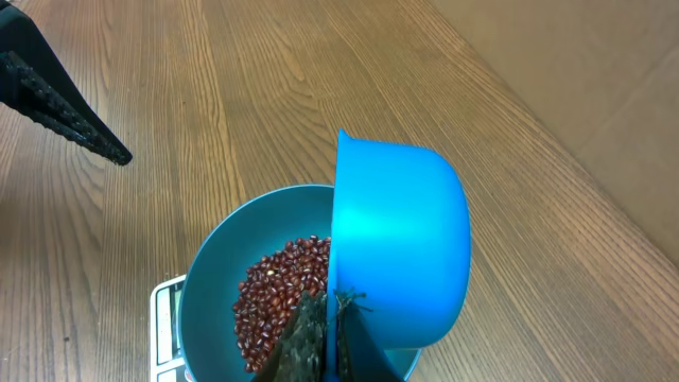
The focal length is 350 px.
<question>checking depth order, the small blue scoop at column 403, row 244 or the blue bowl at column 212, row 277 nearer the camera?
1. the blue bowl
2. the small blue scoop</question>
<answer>2</answer>
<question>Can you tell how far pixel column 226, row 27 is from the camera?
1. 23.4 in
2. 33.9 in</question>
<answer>1</answer>
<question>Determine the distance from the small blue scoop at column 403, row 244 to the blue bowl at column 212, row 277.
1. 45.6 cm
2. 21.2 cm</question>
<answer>2</answer>
